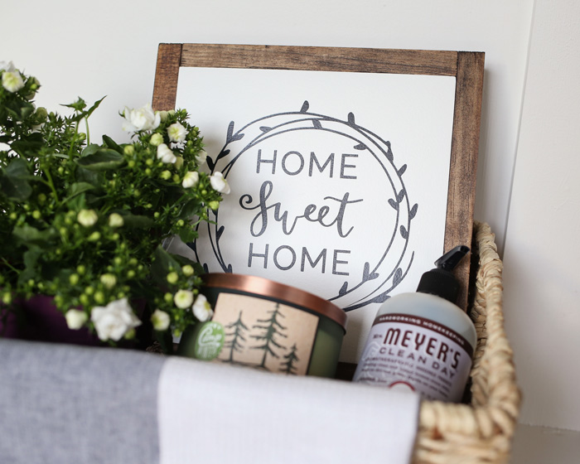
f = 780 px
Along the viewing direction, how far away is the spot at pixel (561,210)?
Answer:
624 mm
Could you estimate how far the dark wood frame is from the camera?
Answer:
633 mm
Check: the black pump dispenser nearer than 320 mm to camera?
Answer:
no
